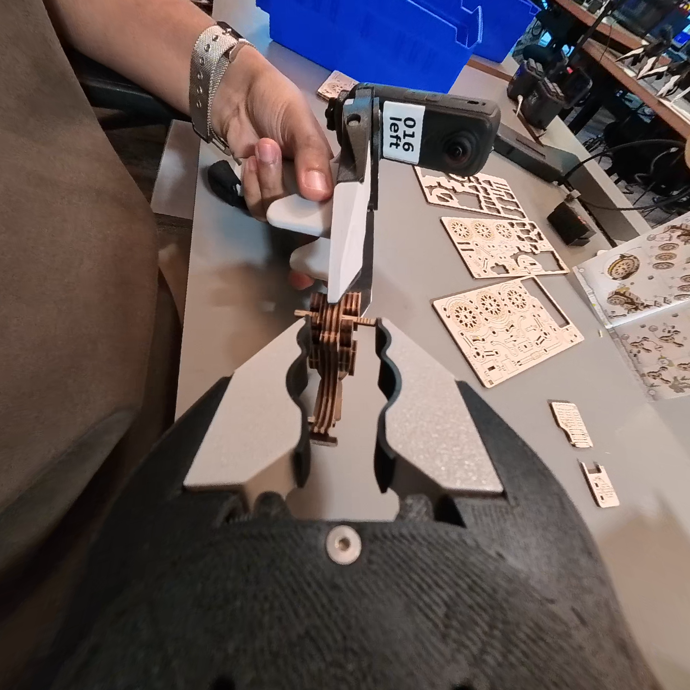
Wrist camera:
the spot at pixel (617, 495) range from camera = 235 millimetres
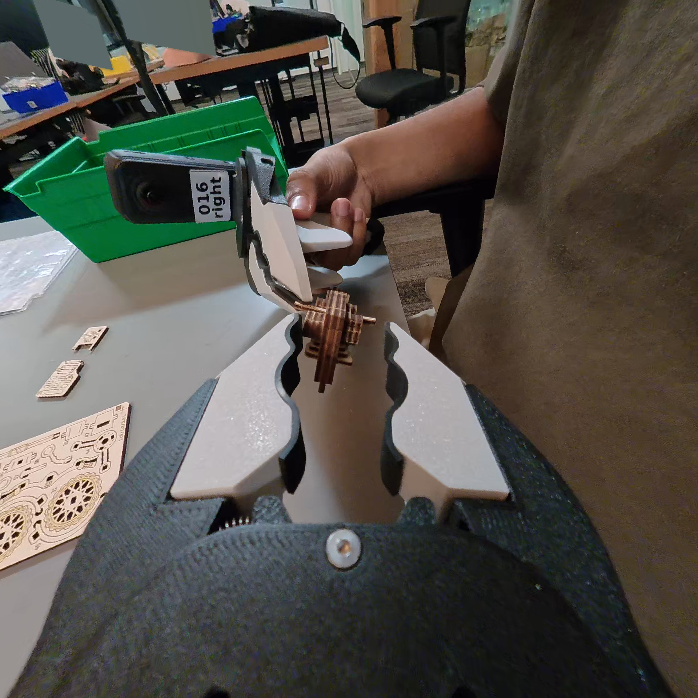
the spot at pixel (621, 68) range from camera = 135 millimetres
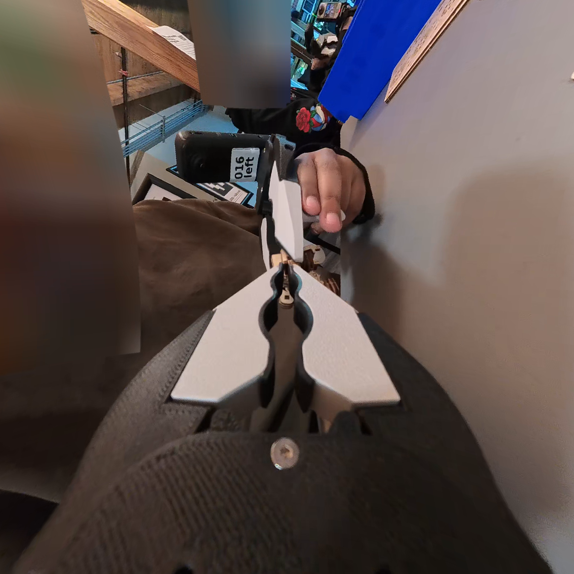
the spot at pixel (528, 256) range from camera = 110 millimetres
